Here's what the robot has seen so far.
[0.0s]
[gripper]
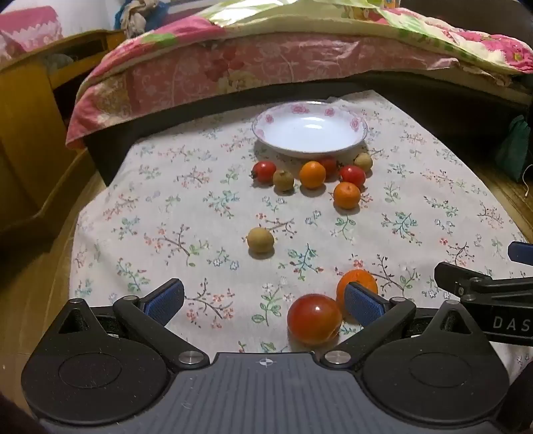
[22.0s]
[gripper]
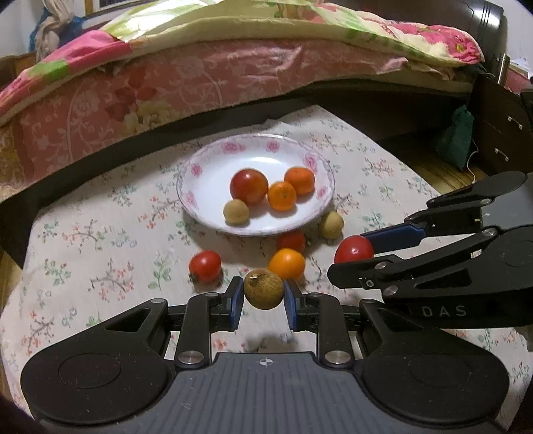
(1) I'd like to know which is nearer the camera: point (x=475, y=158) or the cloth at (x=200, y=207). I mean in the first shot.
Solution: The cloth at (x=200, y=207), I think.
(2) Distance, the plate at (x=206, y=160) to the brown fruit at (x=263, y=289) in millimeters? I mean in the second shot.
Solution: ~223 millimetres
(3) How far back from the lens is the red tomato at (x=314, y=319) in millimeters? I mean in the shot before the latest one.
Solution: Close to 164 millimetres.
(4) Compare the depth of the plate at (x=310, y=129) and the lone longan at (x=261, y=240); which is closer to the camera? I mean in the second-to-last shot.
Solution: The nearer one is the lone longan.
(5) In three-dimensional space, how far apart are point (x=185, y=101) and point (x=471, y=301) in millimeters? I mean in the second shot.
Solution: Approximately 384 millimetres.
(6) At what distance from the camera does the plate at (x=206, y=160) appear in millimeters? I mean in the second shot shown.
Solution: About 312 millimetres from the camera.
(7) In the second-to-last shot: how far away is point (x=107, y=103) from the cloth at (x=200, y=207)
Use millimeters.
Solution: Straight line: 336 millimetres.
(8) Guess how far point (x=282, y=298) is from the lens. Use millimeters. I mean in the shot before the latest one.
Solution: I'd estimate 214 millimetres.
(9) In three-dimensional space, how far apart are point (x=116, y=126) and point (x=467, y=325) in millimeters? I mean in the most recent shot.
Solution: Around 405 millimetres.
